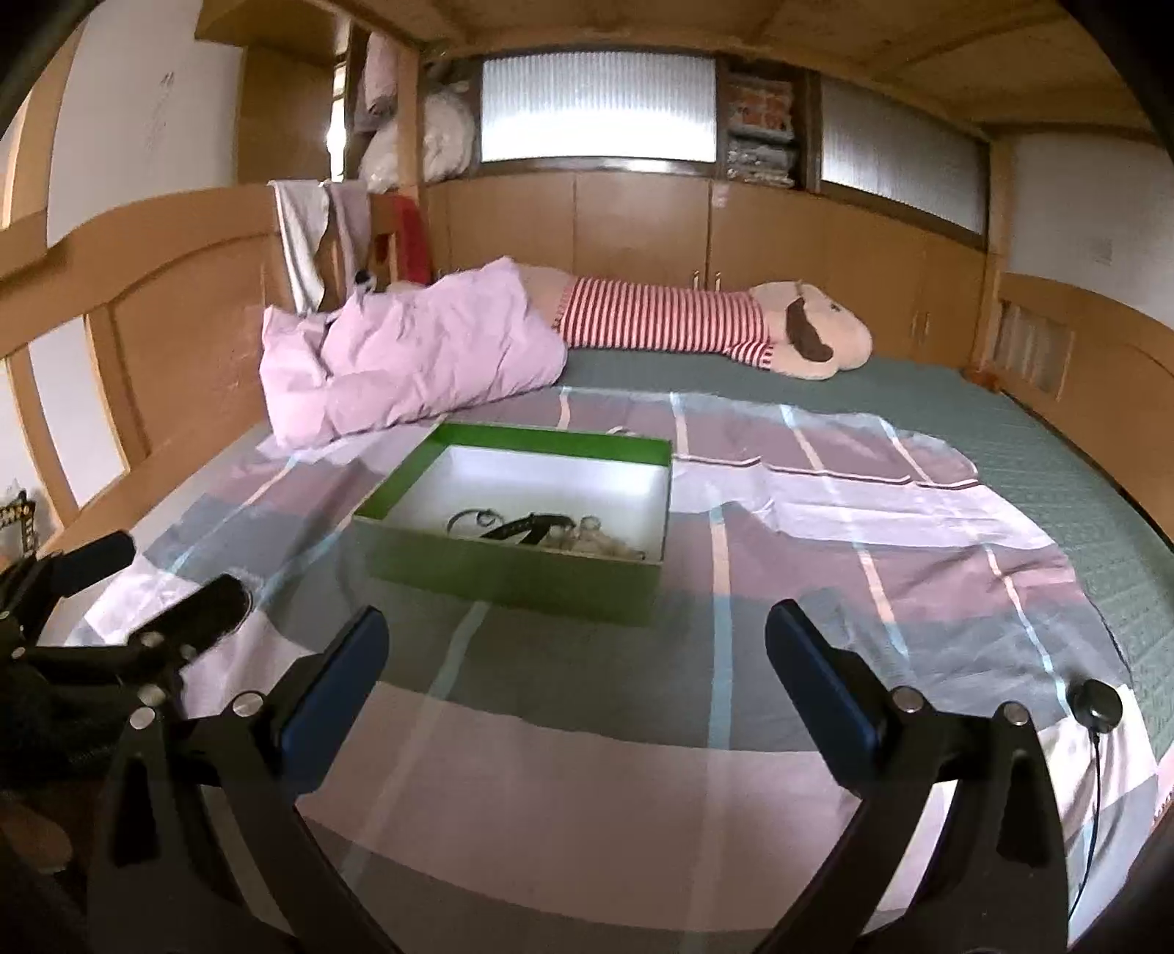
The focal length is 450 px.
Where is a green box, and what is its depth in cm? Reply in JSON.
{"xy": [519, 472], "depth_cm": 54.4}
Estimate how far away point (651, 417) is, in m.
0.722
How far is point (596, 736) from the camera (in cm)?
27.5
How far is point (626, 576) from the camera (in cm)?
33.3
